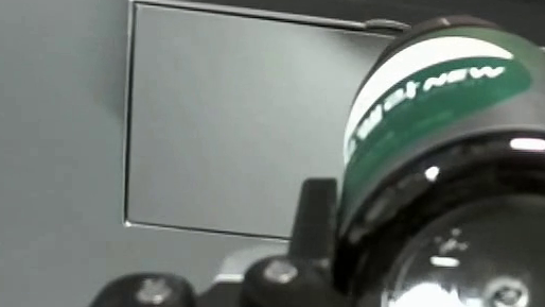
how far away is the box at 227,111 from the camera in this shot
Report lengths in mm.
312 mm.

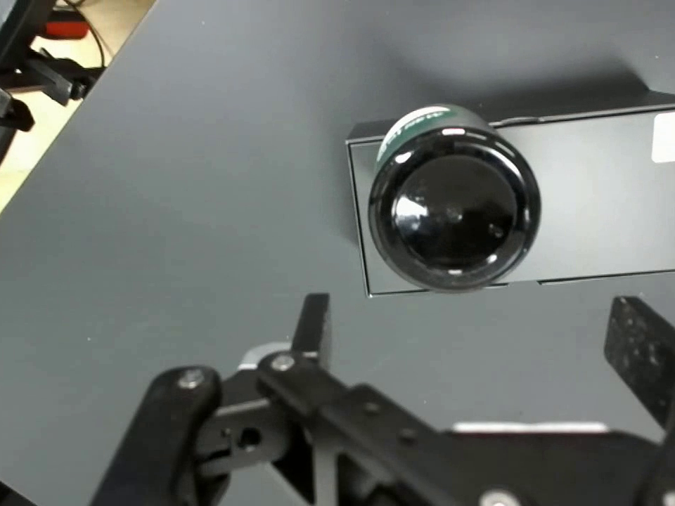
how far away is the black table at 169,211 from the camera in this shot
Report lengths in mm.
412 mm.

